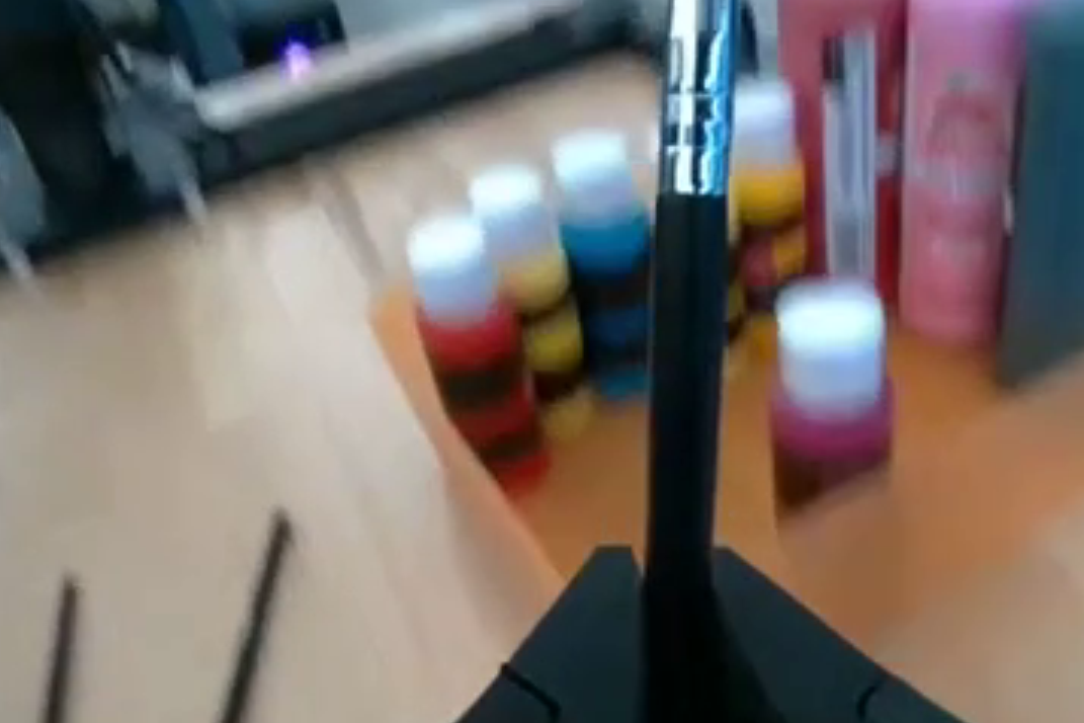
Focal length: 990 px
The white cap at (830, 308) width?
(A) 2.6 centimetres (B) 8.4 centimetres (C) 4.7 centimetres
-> (A) 2.6 centimetres
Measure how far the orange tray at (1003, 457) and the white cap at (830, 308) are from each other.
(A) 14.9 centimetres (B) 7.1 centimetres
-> (B) 7.1 centimetres
